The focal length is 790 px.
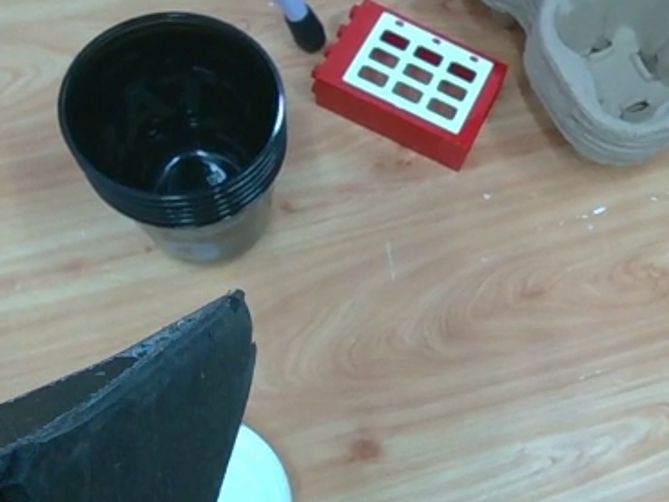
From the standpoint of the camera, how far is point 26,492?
0.08m

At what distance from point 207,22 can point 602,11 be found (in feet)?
0.74

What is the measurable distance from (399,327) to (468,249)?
62 mm

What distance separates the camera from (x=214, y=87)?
0.38m

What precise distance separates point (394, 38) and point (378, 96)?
0.04 m

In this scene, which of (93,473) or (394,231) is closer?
(93,473)

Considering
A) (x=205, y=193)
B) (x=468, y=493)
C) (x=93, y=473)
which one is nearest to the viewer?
(x=93, y=473)

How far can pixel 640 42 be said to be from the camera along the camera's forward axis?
0.45 m

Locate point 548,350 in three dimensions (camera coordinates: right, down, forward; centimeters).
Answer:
(12.0, 5.6, 43.0)

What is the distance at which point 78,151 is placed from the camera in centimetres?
33.6

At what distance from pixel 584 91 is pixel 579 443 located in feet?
0.63

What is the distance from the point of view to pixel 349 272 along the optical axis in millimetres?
445

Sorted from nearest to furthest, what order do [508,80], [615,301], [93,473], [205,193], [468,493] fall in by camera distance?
1. [93,473]
2. [205,193]
3. [468,493]
4. [615,301]
5. [508,80]

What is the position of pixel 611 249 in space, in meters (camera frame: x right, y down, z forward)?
(0.166, -0.001, 0.451)

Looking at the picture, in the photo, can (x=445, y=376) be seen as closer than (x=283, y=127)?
No

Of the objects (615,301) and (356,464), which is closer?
(356,464)

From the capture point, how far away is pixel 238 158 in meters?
0.42

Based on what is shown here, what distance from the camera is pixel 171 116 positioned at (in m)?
0.40

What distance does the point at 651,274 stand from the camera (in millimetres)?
446

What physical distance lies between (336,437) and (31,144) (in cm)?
23.4

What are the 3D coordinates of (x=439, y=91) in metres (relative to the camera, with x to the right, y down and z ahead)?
(0.061, -0.092, 0.448)

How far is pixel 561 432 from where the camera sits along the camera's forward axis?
0.41 meters

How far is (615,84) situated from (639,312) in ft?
0.45
